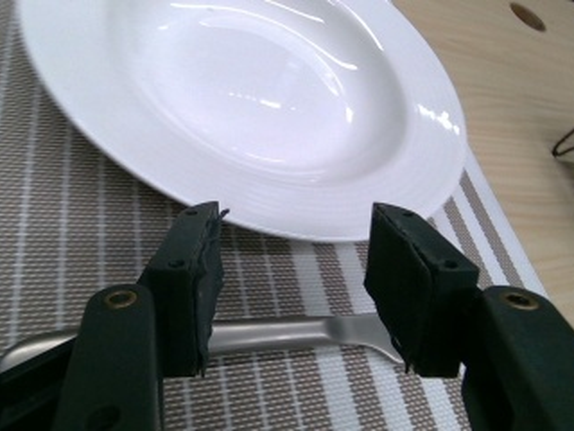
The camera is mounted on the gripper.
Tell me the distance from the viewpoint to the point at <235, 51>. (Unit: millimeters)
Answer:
211 mm.
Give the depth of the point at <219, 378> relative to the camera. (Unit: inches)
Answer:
5.2 in.
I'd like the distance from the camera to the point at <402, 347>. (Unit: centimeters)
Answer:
8.5 cm.
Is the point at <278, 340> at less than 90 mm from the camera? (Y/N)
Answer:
N.
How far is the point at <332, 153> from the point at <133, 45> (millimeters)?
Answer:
107 mm.
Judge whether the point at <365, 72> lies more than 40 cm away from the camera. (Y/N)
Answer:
N.
